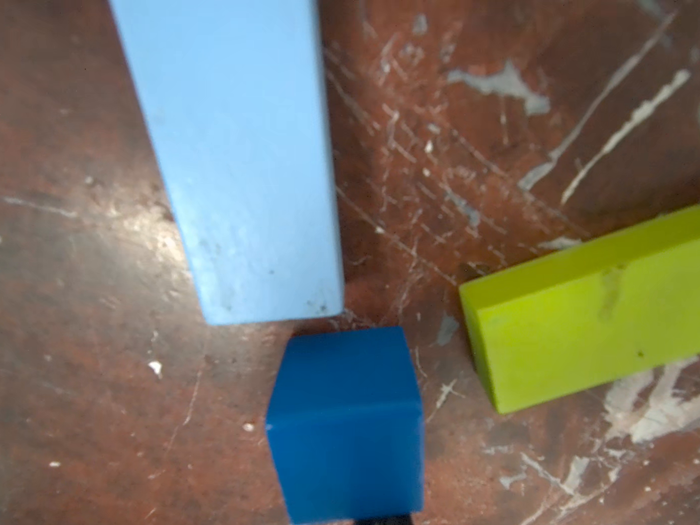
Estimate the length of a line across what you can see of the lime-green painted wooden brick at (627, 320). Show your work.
Real size ≈ 3.3 cm
Edges: (600, 237), (643, 369)
Size in the image = sqrt((643 - 600)^2 + (369 - 237)^2) = 139 px
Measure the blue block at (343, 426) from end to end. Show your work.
Real size ≈ 3.0 cm
Edges: (267, 434), (422, 418)
Size in the image = sqrt((422 - 267)^2 + (434 - 418)^2) = 156 px
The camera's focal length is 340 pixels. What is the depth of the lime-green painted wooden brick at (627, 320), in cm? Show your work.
Distance = focal length * real size / size in the image = 340 * 3.3 / 139 = 8.1 cm
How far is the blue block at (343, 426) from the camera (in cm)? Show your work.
Distance = focal length * real size / size in the image = 340 * 3.0 / 156 = 6.5 cm
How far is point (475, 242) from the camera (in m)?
0.082
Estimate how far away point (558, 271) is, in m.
0.077
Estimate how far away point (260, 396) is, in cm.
9.7
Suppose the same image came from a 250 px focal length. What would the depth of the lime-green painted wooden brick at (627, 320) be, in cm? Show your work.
Distance = focal length * real size / size in the image = 250 * 3.3 / 139 = 5.9 cm
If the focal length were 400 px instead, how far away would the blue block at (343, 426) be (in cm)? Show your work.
Distance = focal length * real size / size in the image = 400 * 3.0 / 156 = 7.7 cm
